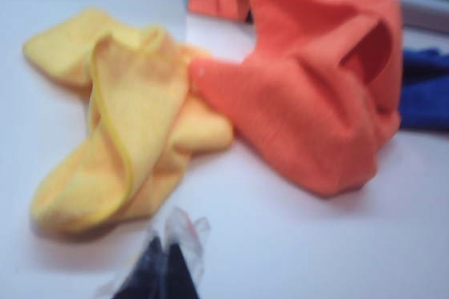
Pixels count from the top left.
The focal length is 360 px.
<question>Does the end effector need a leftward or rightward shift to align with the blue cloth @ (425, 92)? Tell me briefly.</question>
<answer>In the photo, the blue cloth @ (425, 92) is found to the right of the gripper.</answer>
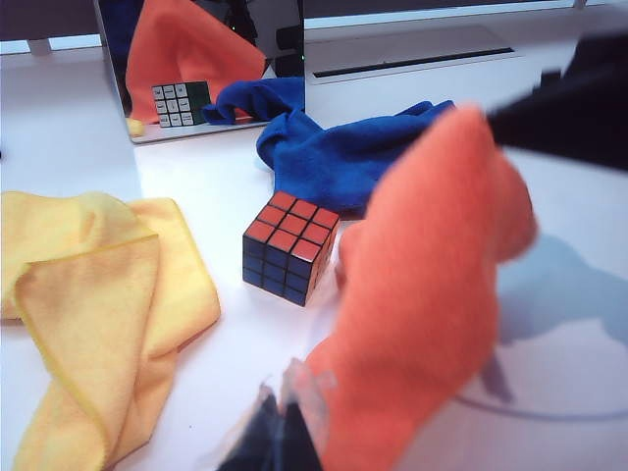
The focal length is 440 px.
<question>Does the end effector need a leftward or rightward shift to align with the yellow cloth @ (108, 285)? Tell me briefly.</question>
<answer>In the photo, the yellow cloth @ (108, 285) is found to the left of the gripper.</answer>
